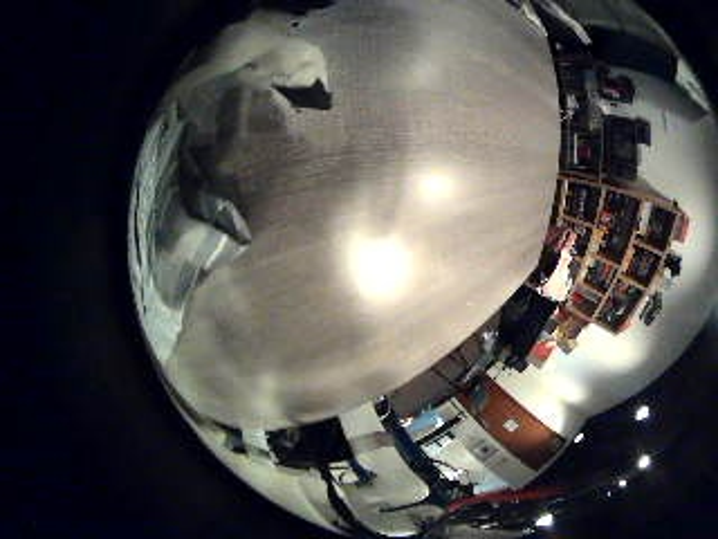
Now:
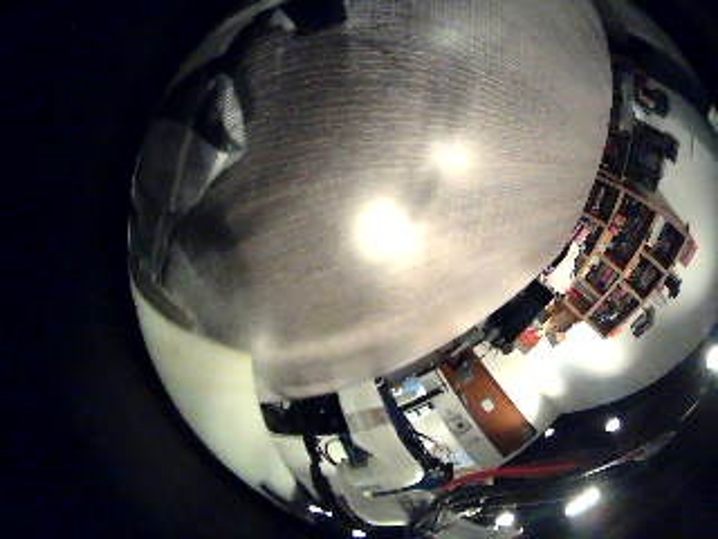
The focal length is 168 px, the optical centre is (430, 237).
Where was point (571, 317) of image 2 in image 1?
[578, 322]
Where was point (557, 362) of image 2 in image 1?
[573, 368]
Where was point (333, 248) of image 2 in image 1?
[312, 302]
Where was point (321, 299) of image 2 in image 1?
[310, 337]
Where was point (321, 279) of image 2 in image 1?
[308, 323]
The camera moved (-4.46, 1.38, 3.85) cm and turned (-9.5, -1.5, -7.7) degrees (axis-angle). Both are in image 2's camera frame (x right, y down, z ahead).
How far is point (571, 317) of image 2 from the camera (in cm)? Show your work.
In image 1: (578, 322)
Lens distortion: too large to triangulate
Estimated depth: about 165.8 cm
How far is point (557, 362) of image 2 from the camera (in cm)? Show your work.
In image 1: (573, 368)
Lens distortion: too large to triangulate
Estimated depth: about 207.4 cm
